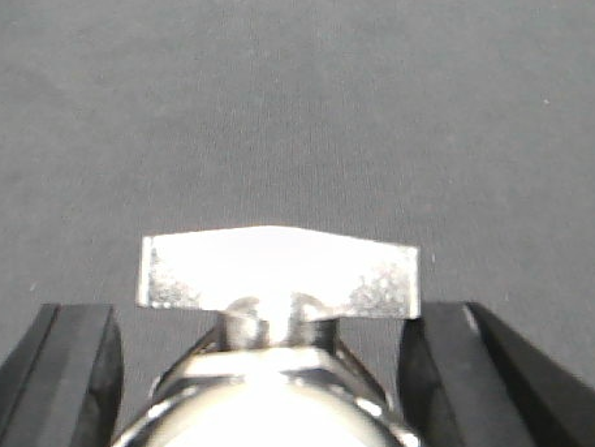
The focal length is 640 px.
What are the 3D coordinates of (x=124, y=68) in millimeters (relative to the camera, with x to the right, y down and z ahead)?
(-163, -146, 590)

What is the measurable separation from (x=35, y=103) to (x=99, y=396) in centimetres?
51.2

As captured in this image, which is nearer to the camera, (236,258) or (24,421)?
(24,421)

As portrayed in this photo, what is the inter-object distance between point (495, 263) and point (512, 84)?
217mm

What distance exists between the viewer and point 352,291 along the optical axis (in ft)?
0.376

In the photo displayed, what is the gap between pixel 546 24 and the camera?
651 millimetres

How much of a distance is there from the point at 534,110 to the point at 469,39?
11.7cm

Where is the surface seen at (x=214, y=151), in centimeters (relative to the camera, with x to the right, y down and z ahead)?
(-6.6, -5.7, 50.6)

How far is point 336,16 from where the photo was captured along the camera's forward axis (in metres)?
0.656

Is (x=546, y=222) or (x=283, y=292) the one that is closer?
(x=283, y=292)

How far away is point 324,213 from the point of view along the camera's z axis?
0.462 meters

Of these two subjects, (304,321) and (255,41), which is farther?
(255,41)

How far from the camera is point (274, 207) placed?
46.5cm

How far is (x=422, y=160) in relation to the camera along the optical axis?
50.4cm

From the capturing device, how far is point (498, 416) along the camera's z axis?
0.090m

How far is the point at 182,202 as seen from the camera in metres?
0.468

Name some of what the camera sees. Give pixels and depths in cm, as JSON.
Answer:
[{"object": "dark grey conveyor", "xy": [259, 65], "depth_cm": 59.3}, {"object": "valve", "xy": [277, 271], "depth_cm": 11.6}]

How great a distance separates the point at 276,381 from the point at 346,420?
12mm
